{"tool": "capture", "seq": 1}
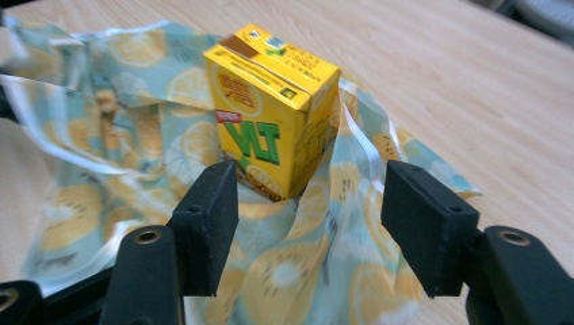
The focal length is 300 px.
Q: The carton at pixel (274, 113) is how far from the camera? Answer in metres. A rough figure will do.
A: 0.15 m
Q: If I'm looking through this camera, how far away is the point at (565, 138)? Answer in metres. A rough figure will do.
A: 0.28 m
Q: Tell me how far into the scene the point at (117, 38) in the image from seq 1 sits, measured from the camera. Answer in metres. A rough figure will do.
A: 0.23 m
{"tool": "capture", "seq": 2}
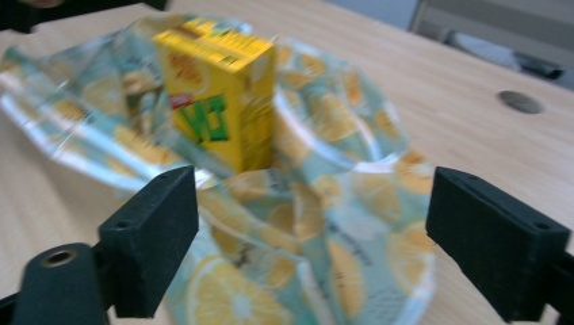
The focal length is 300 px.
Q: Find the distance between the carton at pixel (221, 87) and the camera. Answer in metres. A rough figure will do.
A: 0.17 m
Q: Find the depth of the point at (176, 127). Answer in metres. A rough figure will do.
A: 0.22 m
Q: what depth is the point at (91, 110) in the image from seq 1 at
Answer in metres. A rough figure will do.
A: 0.21 m
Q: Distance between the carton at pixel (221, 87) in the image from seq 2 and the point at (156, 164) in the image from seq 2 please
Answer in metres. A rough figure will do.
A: 0.08 m
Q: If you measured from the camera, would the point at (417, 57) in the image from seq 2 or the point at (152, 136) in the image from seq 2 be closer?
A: The point at (152, 136) in the image from seq 2
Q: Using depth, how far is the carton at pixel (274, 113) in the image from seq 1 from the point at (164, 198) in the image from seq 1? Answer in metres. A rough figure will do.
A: 0.11 m
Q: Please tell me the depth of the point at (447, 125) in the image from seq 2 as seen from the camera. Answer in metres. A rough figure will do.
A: 0.31 m
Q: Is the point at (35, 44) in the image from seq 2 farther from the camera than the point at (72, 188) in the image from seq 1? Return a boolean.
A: True
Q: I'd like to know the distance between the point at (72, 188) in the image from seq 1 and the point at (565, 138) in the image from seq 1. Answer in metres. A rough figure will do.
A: 0.41 m
